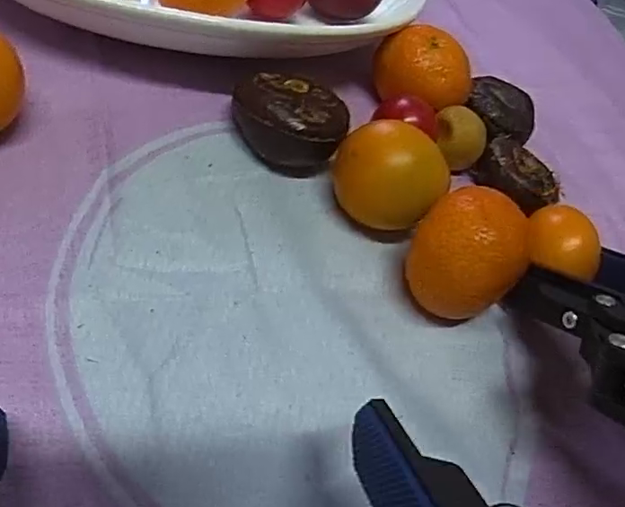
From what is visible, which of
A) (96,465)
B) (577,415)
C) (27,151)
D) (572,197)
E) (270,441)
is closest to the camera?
(96,465)

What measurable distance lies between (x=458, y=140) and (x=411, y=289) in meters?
0.07

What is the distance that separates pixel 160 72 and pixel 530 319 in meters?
0.17

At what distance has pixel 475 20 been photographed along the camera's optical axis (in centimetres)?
34.2

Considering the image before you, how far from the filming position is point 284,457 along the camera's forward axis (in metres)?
0.14

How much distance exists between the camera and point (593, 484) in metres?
0.17

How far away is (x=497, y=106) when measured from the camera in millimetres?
246

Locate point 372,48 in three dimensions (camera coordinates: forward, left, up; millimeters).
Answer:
(271, -34, 105)

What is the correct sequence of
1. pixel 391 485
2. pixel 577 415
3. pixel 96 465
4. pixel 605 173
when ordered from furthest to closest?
pixel 605 173
pixel 577 415
pixel 96 465
pixel 391 485

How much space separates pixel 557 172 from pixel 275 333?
0.19 m

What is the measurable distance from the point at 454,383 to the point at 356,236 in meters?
0.06

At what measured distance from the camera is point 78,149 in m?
0.17

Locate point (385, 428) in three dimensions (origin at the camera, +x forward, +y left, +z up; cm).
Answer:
(10.6, -1.6, -3.4)

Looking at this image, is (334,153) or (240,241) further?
(334,153)

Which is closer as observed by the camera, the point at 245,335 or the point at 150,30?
the point at 245,335

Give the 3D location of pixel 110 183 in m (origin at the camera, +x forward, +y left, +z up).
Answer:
(0.165, 0.063, 0.023)

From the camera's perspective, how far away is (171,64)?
207 millimetres

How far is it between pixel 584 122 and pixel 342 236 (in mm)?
223

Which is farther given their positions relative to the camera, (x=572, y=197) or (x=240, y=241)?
(x=572, y=197)

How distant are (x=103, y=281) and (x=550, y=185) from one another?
18.4cm

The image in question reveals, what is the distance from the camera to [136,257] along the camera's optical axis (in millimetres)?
154

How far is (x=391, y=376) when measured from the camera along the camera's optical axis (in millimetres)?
163

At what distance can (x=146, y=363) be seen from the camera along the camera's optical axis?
13.7 cm
